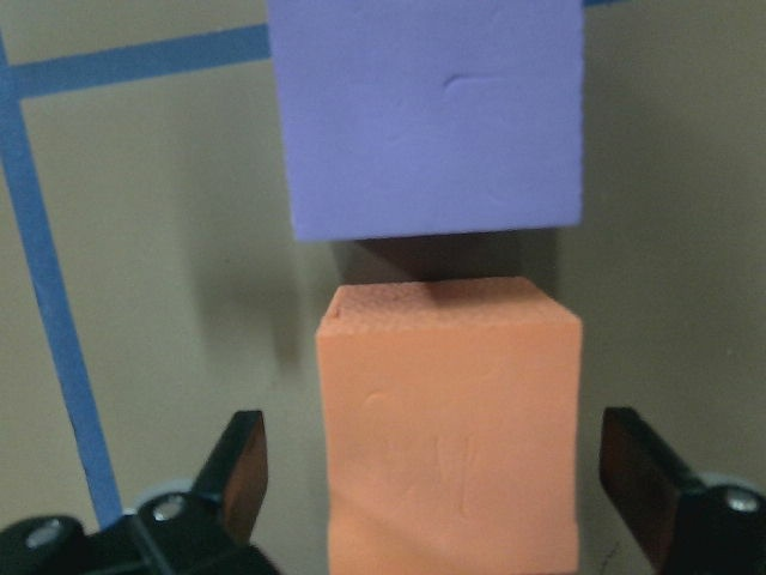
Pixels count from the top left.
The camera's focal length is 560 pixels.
- Please tell me the depth of the orange block at [450, 376] as seen from the camera. (Unit: millimetres) Answer in JSON.
- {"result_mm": 122}
- Quick one: lateral offset from the jaws to the orange block at [450, 376] in millimetres? Answer in JSON. Use signs: + is left.
- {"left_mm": -2}
- Quick one: fingertip distance to the purple block at [432, 114] in millimetres? Answer in JSON.
- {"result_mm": 87}
